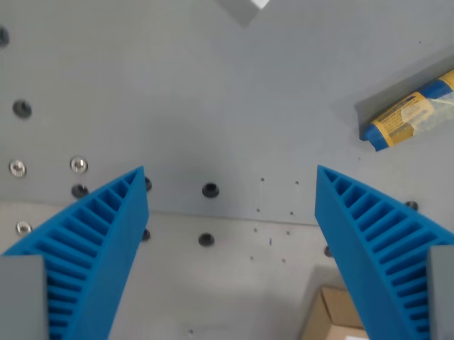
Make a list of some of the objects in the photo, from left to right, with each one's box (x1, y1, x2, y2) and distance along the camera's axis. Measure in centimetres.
brown cardboard box: [301, 287, 368, 340]; 45.4 cm
blue and yellow tube: [362, 70, 454, 151]; 38.0 cm

